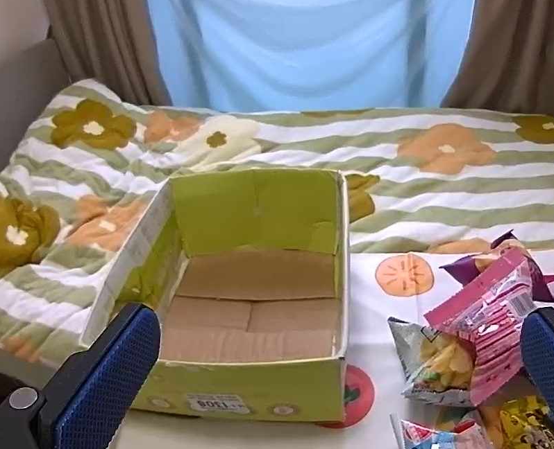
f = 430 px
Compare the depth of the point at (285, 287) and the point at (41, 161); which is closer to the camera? point at (285, 287)
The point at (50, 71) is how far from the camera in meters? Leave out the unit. 1.55
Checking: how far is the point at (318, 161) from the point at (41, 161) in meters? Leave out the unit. 0.97
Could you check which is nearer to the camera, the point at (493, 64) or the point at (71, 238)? point at (71, 238)
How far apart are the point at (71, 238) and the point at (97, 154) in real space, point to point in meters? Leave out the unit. 0.40
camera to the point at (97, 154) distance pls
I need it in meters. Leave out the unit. 1.41
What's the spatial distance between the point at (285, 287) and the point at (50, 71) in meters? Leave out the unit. 1.53
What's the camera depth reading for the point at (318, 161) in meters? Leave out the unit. 1.39
